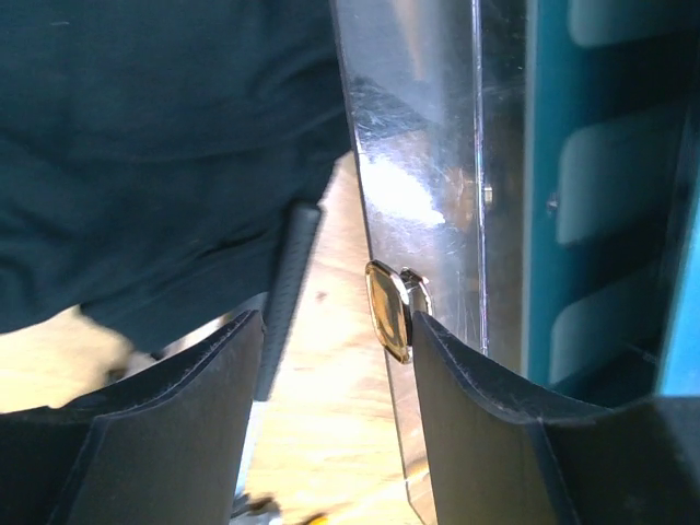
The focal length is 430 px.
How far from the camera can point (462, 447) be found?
0.080 m

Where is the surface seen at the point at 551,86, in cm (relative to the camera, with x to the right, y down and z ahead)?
(9.6, -8.7, 20.4)

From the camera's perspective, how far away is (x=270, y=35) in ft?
0.634

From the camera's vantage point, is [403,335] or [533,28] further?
[533,28]

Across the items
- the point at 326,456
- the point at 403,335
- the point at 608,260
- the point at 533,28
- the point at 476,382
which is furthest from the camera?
the point at 326,456

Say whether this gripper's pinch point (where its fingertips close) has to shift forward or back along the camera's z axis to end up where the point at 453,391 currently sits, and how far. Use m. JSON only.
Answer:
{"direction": "back", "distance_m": 0.063}

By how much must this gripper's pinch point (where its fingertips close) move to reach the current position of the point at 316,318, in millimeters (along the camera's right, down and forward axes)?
(-18, 15, 139)

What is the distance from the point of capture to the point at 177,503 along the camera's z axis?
0.079m

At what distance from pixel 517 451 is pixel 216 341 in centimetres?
8.3

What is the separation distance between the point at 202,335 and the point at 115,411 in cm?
18.8

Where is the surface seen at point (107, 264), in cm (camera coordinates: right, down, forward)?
(-10.7, -0.2, 18.5)

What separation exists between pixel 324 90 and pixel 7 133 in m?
0.130

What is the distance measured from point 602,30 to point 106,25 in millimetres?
222

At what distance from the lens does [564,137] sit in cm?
21.9

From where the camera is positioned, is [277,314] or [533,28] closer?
[533,28]

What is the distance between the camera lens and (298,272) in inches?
9.83

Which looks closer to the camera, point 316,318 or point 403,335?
point 403,335

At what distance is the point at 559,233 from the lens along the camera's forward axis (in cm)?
24.2

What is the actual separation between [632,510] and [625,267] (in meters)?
0.287

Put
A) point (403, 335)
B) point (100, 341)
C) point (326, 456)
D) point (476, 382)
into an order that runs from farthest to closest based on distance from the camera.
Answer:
point (326, 456)
point (100, 341)
point (403, 335)
point (476, 382)

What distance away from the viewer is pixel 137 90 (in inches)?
6.98

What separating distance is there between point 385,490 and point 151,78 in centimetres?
36.3

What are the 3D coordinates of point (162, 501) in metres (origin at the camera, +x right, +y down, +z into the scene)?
(-0.033, 0.040, 0.073)

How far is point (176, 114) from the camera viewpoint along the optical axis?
18.5 cm

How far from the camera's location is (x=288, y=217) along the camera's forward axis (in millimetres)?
237

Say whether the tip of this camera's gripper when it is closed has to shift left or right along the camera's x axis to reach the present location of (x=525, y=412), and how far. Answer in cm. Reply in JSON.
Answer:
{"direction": "right", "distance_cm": 3.3}

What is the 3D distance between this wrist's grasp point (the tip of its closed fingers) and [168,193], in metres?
0.104
